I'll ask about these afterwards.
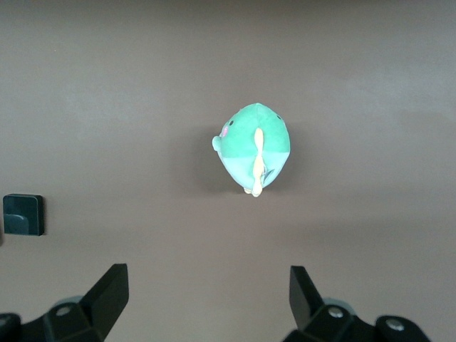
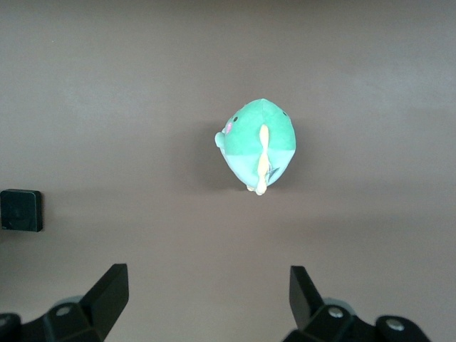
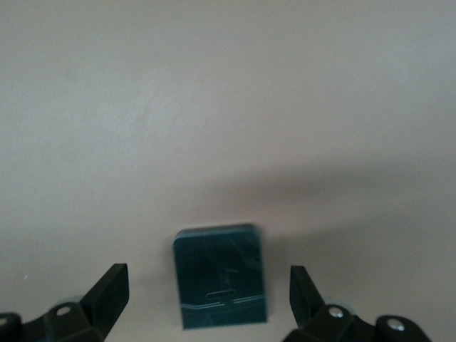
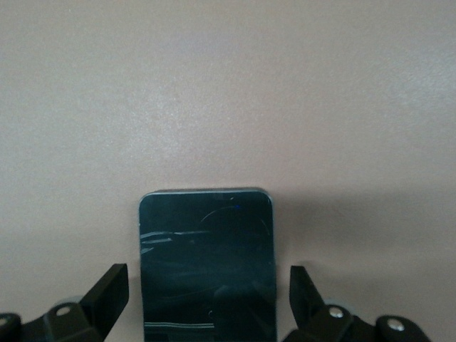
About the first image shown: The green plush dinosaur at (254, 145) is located 9 in from the end effector's fingertips.
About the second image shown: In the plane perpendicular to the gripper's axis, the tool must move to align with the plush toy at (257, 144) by 2 in right and 3 in up.
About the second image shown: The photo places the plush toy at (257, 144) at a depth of 14 in.
